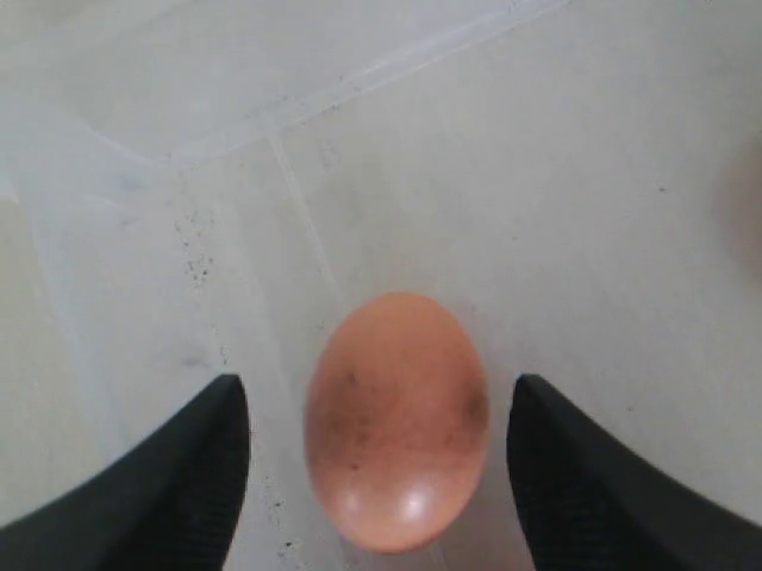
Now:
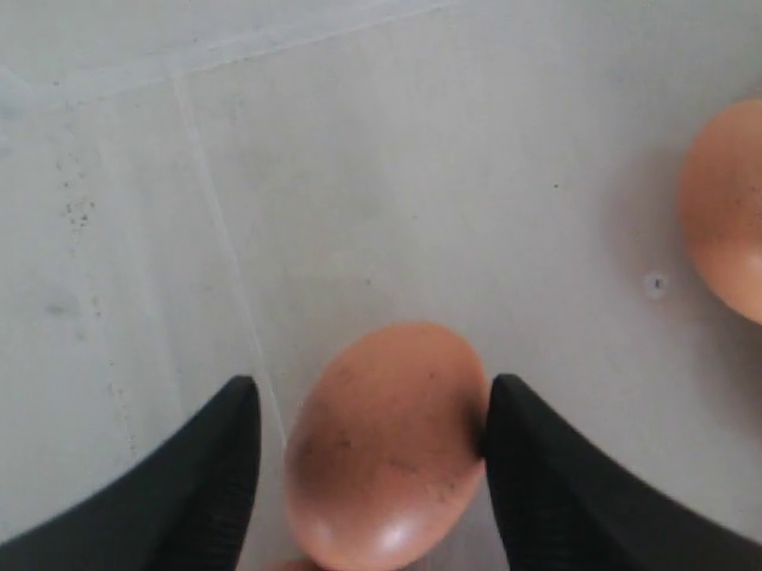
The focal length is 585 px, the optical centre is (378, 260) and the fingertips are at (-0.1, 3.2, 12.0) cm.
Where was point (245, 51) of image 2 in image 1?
[332, 100]
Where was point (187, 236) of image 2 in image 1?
[294, 276]
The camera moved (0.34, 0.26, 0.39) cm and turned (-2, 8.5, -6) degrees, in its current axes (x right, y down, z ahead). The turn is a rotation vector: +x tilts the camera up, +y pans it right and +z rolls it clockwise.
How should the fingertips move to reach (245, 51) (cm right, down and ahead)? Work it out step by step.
In image 1: (332, 100)
Lens distortion: small, but the point shifts too little to triangulate reliably
Estimated depth ≈ 17.3 cm
Right of the camera = (x - centre x) * depth / focal length = (245 - 378) * 17.3 / 585 = -3.9 cm
Down from the camera = (y - centre y) * depth / focal length = (51 - 260) * 17.3 / 585 = -6.2 cm
From the fingertips = (right, down, depth) - fingertips = (-3.9, -6.2, 17.3) - (-0.1, 3.2, 12.0) = (-3.8, -9.4, 5.3) cm
Would the fingertips close on that exact spot? no
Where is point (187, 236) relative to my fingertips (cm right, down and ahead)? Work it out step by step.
In image 1: (294, 276)
Lens distortion: small, but the point shifts too little to triangulate reliably
Estimated depth ≈ 16.6 cm
Right of the camera = (x - centre x) * depth / focal length = (187 - 378) * 16.6 / 585 = -5.4 cm
Down from the camera = (y - centre y) * depth / focal length = (236 - 260) * 16.6 / 585 = -0.7 cm
From the fingertips = (right, down, depth) - fingertips = (-5.4, -0.7, 16.6) - (-0.1, 3.2, 12.0) = (-5.3, -3.9, 4.6) cm
Would the fingertips close on that exact spot? no
